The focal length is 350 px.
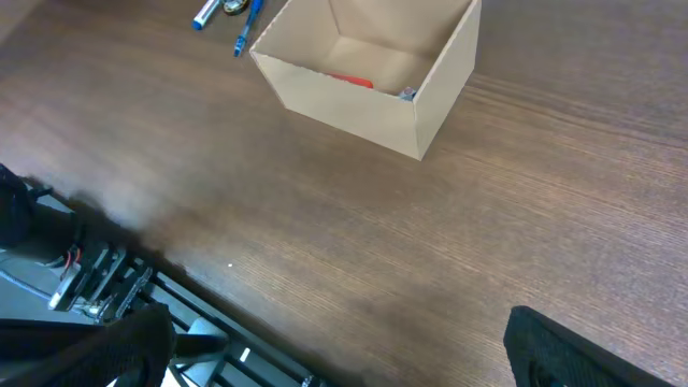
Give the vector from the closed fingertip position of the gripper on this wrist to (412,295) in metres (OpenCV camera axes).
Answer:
(0.067, 0.061, 0.230)

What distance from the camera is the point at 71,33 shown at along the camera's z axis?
26.43 inches

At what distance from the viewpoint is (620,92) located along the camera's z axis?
0.348 metres

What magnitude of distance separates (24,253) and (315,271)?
308 millimetres

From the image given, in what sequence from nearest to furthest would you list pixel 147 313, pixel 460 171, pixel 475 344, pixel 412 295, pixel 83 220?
pixel 147 313, pixel 475 344, pixel 412 295, pixel 460 171, pixel 83 220

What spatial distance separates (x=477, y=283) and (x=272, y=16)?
0.475 metres

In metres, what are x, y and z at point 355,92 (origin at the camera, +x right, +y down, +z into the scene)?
(0.013, -0.091, 0.319)

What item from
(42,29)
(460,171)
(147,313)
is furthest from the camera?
(42,29)

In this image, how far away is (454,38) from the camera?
306 millimetres

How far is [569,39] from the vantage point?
1.270 feet

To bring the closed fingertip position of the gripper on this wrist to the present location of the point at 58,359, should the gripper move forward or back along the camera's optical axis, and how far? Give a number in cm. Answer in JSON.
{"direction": "back", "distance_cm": 3.2}

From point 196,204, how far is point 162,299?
0.380 feet

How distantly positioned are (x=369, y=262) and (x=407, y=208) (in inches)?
2.70

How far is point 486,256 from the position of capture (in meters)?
0.321

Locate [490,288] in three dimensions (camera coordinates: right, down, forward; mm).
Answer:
(134, 86, 310)

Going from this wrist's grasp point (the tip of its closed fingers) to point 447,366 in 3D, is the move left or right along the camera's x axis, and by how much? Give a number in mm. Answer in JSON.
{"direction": "right", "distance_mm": 91}

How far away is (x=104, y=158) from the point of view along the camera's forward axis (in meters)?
0.507

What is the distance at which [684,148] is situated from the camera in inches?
12.34

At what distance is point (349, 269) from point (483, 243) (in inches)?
5.11

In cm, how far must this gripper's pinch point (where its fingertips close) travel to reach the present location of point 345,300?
25.4

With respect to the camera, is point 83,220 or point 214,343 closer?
point 214,343

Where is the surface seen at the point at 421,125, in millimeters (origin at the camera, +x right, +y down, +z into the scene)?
(76, -63, 327)

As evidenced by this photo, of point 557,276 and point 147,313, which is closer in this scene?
point 147,313

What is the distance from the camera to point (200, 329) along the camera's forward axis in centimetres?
33.7

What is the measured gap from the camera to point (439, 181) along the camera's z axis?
1.186ft

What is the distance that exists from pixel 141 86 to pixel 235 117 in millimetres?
205

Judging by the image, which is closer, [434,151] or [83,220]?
[434,151]
